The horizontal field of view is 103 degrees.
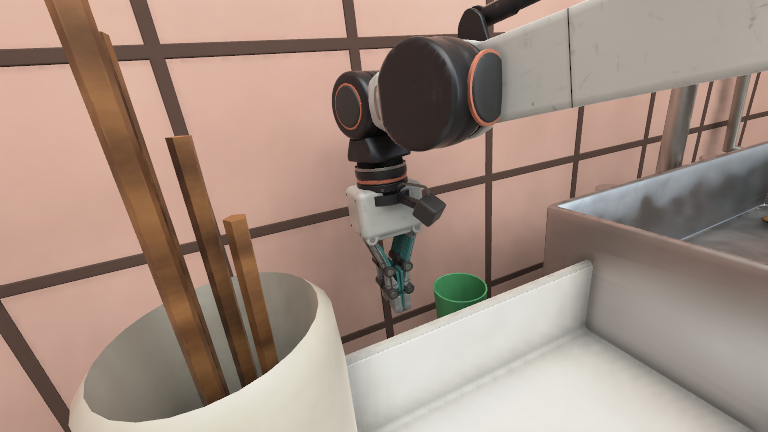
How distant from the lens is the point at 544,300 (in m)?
0.361

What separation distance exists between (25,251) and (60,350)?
0.452 feet

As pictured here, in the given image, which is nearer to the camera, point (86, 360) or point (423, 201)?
point (423, 201)

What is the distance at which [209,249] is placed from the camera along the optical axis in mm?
195

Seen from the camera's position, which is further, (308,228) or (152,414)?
(308,228)

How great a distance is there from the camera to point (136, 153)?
14.4 cm

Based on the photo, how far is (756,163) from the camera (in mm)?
623

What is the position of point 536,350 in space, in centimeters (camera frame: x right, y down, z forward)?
(18.9, 16.7, 38.1)

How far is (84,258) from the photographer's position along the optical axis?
379 millimetres

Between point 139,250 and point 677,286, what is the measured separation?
616mm

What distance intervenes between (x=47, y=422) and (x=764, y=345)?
0.801 metres

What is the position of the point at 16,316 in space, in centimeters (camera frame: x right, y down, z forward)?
(-44.1, 12.0, 36.8)

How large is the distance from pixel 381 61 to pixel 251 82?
18.6 cm

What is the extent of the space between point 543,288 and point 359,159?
0.258m

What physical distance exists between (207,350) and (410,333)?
0.577ft

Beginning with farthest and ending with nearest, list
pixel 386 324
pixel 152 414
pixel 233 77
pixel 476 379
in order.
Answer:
pixel 386 324, pixel 233 77, pixel 476 379, pixel 152 414

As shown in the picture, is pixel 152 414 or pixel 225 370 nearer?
pixel 152 414

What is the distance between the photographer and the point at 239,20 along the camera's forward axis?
1.229ft

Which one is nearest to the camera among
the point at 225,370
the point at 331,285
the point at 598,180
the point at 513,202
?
the point at 225,370

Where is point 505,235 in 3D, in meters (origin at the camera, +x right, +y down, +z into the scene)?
(0.259, 0.042, 0.654)

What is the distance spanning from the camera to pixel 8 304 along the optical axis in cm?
36.2

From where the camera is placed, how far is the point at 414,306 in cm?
60.8

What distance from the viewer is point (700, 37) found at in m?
0.166
